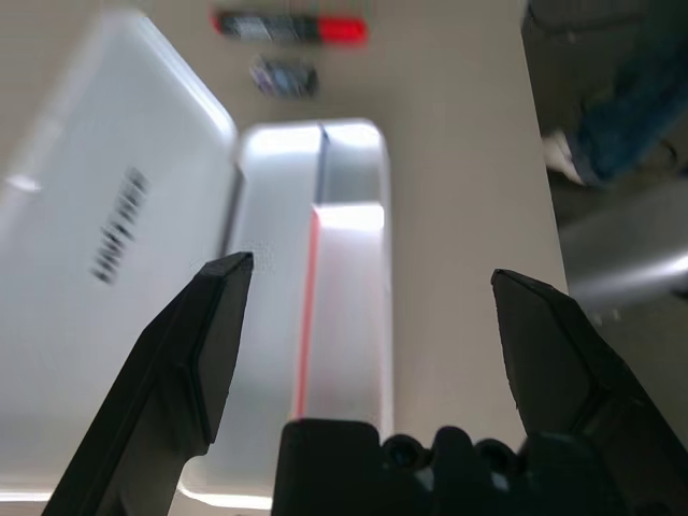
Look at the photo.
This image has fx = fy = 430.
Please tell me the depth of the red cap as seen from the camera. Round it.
31 centimeters
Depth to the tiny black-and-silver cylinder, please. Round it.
29 centimeters
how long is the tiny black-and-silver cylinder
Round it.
5 centimeters
